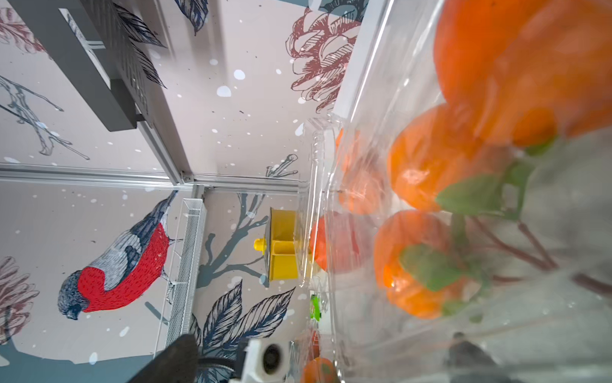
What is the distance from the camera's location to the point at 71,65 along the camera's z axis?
12.93 inches

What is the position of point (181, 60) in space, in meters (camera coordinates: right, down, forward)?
(-0.241, -0.237, 0.524)

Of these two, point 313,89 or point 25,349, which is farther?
point 25,349

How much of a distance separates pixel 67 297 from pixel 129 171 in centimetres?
35.1

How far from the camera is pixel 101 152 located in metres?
0.76

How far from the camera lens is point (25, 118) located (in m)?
0.65

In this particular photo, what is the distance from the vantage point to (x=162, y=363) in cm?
7.8

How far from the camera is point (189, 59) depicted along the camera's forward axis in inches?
20.54

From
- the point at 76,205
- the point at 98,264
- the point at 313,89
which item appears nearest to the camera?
the point at 313,89

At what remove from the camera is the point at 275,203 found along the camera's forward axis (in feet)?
2.95

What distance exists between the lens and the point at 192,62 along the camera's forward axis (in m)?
0.53

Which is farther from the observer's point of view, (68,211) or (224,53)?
(68,211)

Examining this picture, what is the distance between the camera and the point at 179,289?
0.72 meters

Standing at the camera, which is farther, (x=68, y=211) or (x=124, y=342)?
(x=68, y=211)

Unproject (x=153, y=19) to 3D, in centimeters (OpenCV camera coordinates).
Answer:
(-25.7, -27.2, 46.1)

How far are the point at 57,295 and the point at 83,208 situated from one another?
8.95 inches

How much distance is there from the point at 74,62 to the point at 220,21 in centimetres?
22.7

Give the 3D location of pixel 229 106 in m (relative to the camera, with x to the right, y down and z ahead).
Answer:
(-0.178, -0.186, 0.624)

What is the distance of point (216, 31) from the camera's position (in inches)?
18.67

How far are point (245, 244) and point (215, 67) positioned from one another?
488 mm

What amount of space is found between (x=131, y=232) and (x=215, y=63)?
554mm

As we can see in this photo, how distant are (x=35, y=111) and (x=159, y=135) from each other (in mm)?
269

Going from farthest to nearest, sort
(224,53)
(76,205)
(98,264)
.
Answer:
(76,205) → (98,264) → (224,53)
